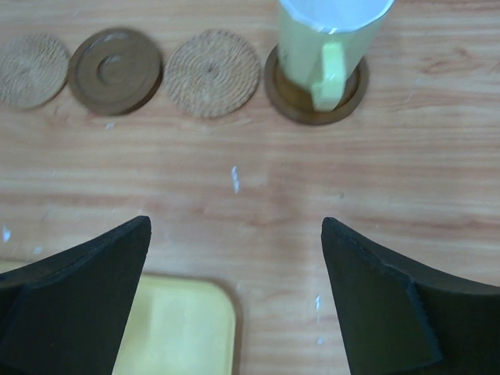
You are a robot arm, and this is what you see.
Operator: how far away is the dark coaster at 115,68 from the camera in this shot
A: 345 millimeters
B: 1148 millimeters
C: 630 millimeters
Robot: A
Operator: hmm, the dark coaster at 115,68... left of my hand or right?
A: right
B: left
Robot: B
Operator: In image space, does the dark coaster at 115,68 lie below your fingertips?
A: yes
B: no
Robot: B
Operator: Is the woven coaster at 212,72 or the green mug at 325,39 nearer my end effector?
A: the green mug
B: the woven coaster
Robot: A
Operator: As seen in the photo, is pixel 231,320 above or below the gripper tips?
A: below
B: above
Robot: A
